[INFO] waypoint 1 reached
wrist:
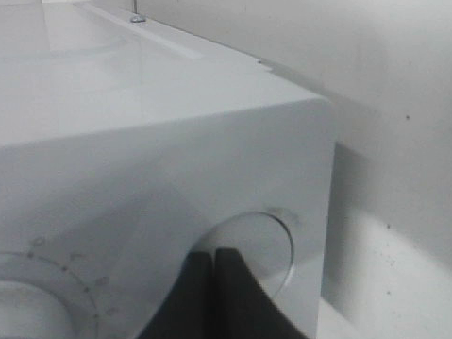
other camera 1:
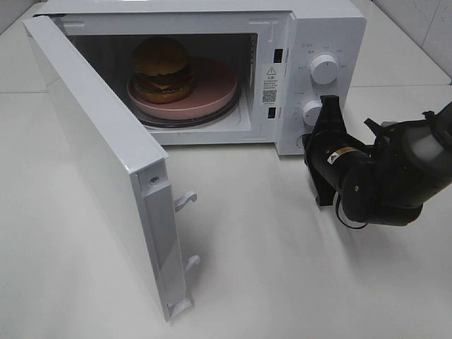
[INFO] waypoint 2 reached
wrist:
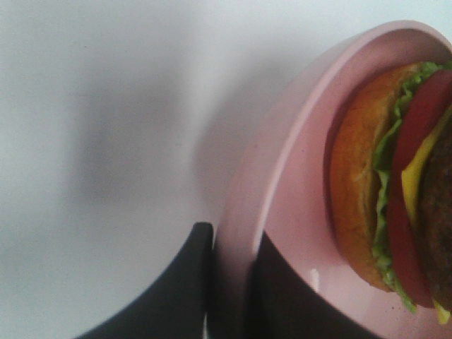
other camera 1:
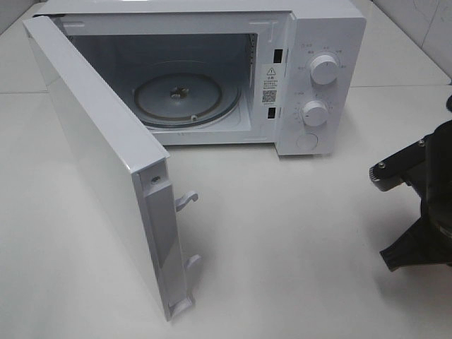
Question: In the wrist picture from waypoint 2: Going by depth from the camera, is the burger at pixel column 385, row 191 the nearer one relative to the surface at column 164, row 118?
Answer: yep

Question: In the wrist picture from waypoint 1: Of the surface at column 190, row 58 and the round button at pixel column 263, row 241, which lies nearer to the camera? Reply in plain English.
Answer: For the surface at column 190, row 58 versus the round button at pixel column 263, row 241, closer to the camera is the round button at pixel column 263, row 241.

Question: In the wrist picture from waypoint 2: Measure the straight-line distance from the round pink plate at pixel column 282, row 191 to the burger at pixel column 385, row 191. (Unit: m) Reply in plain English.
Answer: A string stretched from the round pink plate at pixel column 282, row 191 to the burger at pixel column 385, row 191 would measure 0.037 meters.

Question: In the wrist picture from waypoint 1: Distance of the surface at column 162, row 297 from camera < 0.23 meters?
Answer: yep

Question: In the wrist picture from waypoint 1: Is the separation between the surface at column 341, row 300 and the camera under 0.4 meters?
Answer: yep

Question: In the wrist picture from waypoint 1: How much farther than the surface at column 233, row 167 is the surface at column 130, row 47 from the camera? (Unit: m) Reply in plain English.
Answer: The difference in camera distance, the surface at column 130, row 47 minus the surface at column 233, row 167, is 0.069 meters.

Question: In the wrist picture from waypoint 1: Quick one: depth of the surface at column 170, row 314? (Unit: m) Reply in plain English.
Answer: The camera is separated from the surface at column 170, row 314 by 0.087 meters.

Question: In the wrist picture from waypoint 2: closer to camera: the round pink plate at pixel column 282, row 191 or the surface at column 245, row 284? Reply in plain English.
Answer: Comparing how far the round pink plate at pixel column 282, row 191 and the surface at column 245, row 284 are from the camera, the nearer is the surface at column 245, row 284.

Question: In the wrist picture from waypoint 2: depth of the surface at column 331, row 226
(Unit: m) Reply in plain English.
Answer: Relative to the camera, the surface at column 331, row 226 sits at a depth of 0.150 meters.

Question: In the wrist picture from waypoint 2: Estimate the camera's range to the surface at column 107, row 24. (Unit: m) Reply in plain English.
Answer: From the lens, the surface at column 107, row 24 is about 0.154 meters away.

